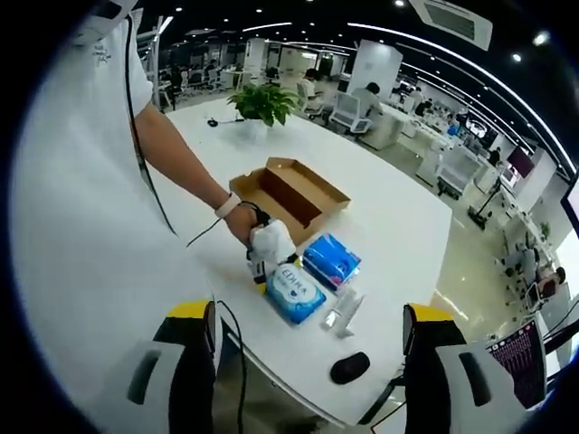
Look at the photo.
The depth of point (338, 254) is 51.7 cm.
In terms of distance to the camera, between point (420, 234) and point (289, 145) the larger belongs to point (289, 145).
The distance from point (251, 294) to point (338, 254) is 26.1 cm.
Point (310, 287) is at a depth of 43.8 cm.
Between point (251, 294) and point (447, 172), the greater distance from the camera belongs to point (447, 172).
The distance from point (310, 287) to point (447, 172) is 234.3 cm.
